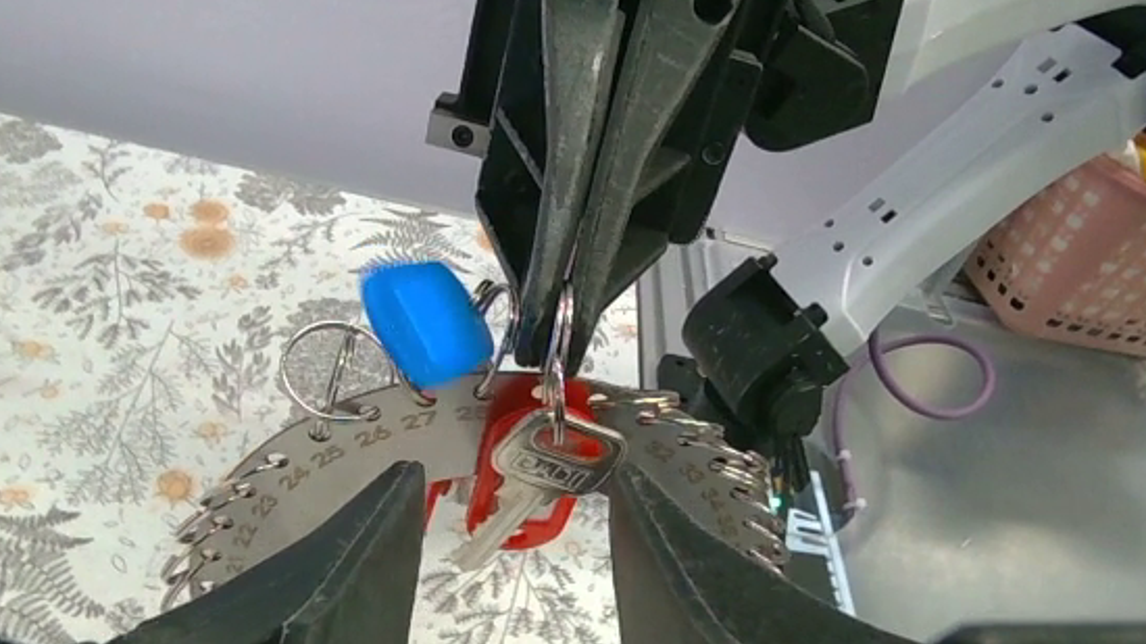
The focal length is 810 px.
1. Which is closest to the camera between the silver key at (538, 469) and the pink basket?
the silver key
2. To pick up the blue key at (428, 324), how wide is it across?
1.8cm
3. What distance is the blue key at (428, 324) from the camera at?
13.0cm
